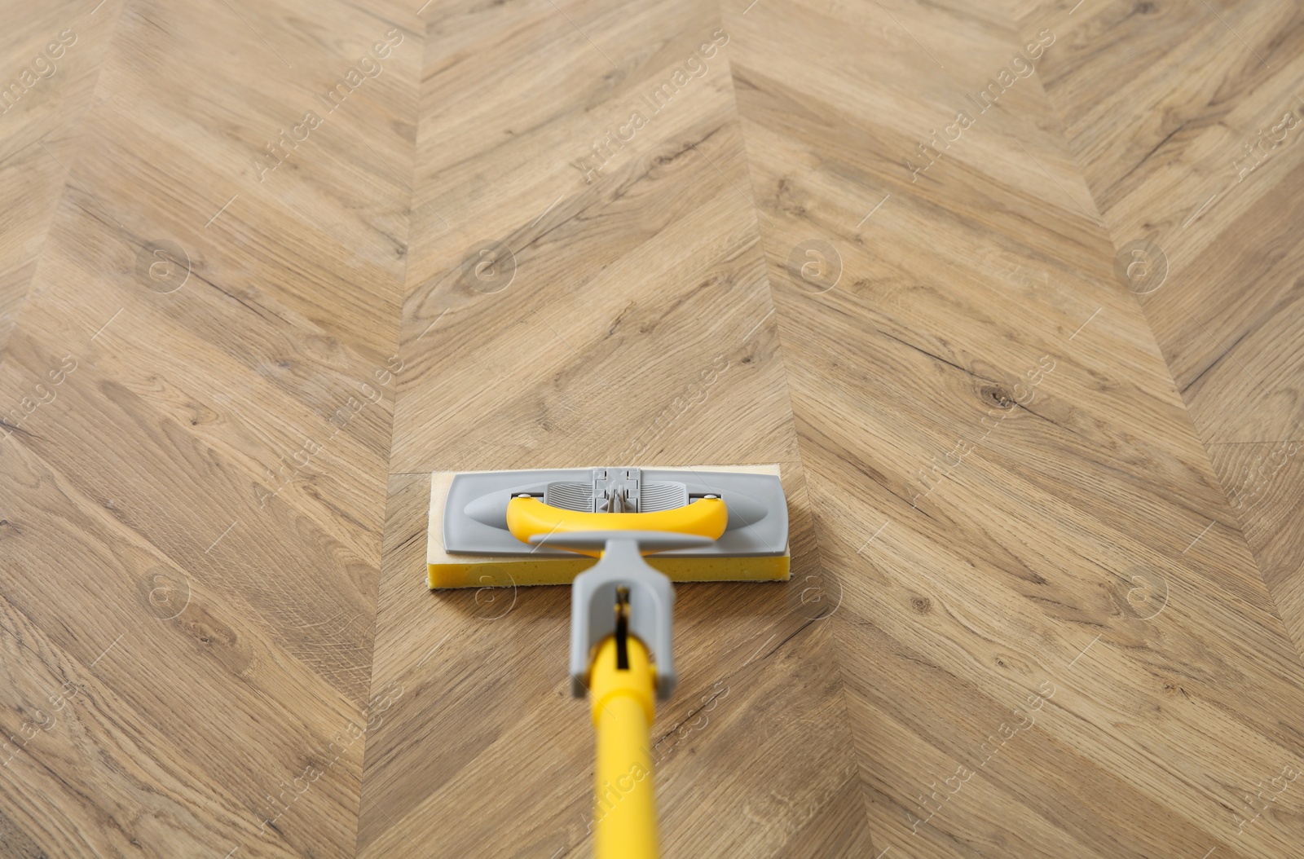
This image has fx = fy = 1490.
The object referred to as the flat mop head is roughly 10.4 inches long.
The maximum extent of the yellow plastic grip @ <573, 522> is roughly 6.2 inches.
The real-world distance between the gray plastic clamp @ <639, 597> and the yellow plastic grip @ <573, 522> is approximately 4.6 inches.
